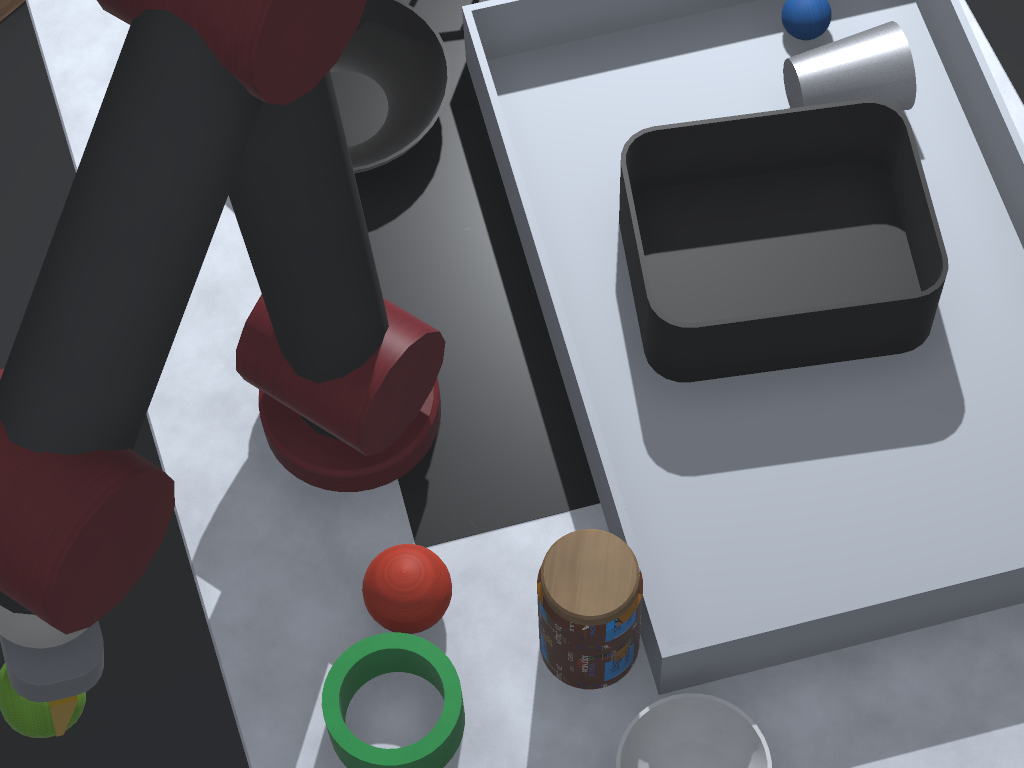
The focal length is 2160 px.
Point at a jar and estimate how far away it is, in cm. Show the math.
Pixel: (589, 608)
Edges: (538, 609), (641, 609)
Apparent span = 641 - 538 = 103 px
Physical span: about 7.2 cm
Distance = focal length * physical span / apparent span = 2160 * 7.2 / 103 = 151.0 cm
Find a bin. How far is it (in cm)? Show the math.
Pixel: (779, 240)
Edges: (626, 260), (936, 218)
Apparent span = sqrt((936 - 626)^2 + (260 - 218)^2) = 313 px
Physical span: about 24.4 cm
Distance = focal length * physical span / apparent span = 2160 * 24.4 / 313 = 168.4 cm
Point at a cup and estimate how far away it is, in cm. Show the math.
Pixel: (854, 70)
Edges: (783, 66), (913, 66)
Apparent span = 913 - 783 = 130 px
Physical span: about 10.6 cm
Distance = focal length * physical span / apparent span = 2160 * 10.6 / 130 = 176.1 cm
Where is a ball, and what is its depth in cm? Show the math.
Pixel: (806, 18)
Edges: (782, 20), (830, 20)
Apparent span = 830 - 782 = 48 px
Physical span: about 4.1 cm
Distance = focal length * physical span / apparent span = 2160 * 4.1 / 48 = 184.5 cm
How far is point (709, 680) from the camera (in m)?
1.59
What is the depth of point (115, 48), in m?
1.89
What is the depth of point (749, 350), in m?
1.68
